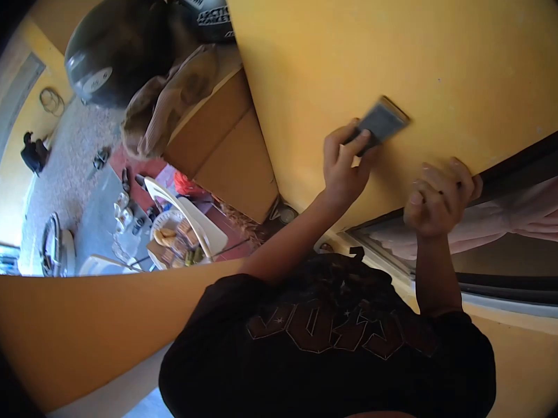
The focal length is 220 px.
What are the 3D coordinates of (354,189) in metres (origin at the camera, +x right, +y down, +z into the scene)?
(0.113, -0.029, 0.307)

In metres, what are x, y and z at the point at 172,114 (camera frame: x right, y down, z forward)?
(-0.168, -0.143, 0.279)

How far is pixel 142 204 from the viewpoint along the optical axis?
6.390 feet

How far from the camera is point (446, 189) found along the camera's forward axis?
19.7 centimetres

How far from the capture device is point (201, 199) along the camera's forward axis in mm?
1448

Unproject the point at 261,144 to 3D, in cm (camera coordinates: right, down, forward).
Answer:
(-5.6, -19.4, 62.9)

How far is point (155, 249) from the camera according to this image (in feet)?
3.458

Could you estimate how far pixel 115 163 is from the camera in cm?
192.9

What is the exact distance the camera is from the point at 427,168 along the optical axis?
0.674ft

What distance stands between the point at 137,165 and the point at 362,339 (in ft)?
7.810

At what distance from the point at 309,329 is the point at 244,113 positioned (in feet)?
1.480

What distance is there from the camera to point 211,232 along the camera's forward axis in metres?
1.046

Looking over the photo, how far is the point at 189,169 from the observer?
1.334 feet

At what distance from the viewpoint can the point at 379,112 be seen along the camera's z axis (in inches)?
8.34
